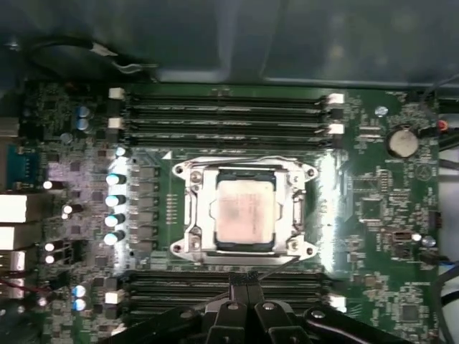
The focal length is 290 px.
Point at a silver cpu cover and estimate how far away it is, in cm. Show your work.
Position in the image: (244, 202)
Edge pixels: (185, 209), (302, 211)
Span in the image = √((302 - 185)² + (211 - 209)²) = 117 px
Real span ≈ 8.1 cm
Distance from the camera = focal length × real span / span in the image = 290 × 8.1 / 117 = 20.1 cm
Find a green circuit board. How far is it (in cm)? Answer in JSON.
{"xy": [370, 196], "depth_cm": 20.6}
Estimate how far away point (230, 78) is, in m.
0.201
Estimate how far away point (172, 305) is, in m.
0.194
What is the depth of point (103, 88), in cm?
20.5
